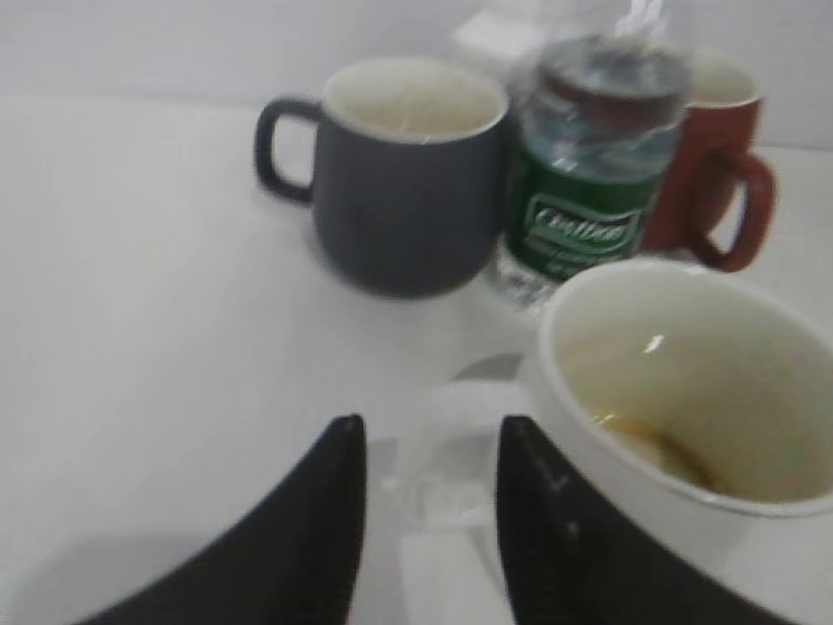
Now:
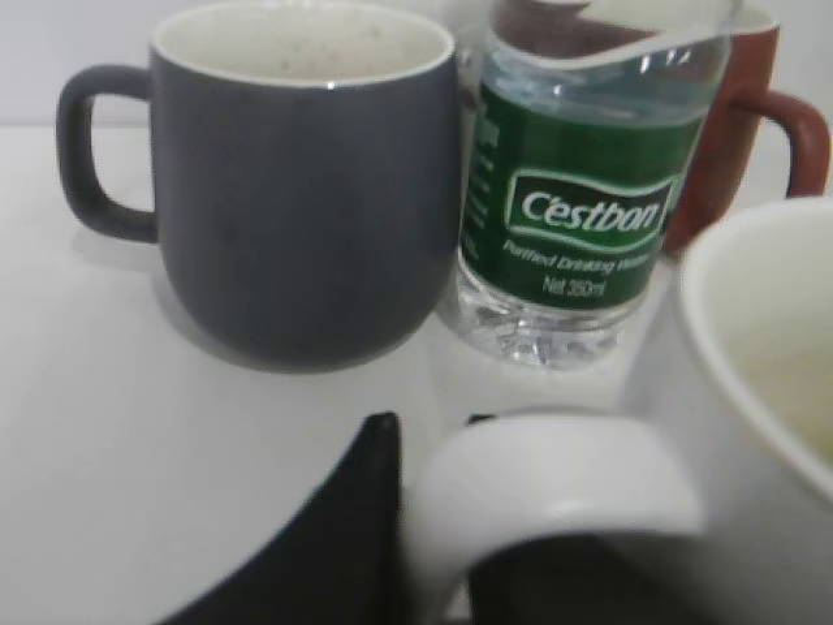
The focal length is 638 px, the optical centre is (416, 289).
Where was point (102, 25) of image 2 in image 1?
[273, 30]
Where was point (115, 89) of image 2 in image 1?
[295, 112]
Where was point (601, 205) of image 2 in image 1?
[586, 223]
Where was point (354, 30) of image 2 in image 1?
[450, 78]
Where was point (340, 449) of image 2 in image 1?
[408, 351]
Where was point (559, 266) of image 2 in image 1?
[557, 256]
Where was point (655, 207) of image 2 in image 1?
[622, 228]
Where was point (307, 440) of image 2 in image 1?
[389, 343]
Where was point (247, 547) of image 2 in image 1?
[351, 394]
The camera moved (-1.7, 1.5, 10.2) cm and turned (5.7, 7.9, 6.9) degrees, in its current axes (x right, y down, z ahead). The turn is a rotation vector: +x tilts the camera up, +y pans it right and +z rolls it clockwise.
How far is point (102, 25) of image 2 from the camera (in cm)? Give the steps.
Match in image 1: (273, 30)
Lens distortion: small
Corrected for the turn = (273, 30) rotated by (-5.7, -7.9, -6.9) degrees = (157, 116)
Shift in y = 116 - 25 = 91 px
Pixels from centre = 116 - 289 = -173 px
Depth = (focal length * move down - pixels from centre * move ahead) / shift = (638 * 1.5 - (-173) * 10.2) / 91 = (957 - (-1764.6)) / 91 = 2721.6 / 91 = 29.9 cm
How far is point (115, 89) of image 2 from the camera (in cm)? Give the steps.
Match in image 1: (295, 112)
Lens distortion: small
Corrected for the turn = (295, 112) rotated by (-5.7, -7.9, -6.9) degrees = (187, 195)
Shift in y = 195 - 89 = 106 px
Pixels from centre = 195 - 289 = -94 px
Depth = (focal length * move down - pixels from centre * move ahead) / shift = (638 * 1.5 - (-94) * 10.2) / 106 = (957 - (-958.8)) / 106 = 1915.8 / 106 = 18.1 cm
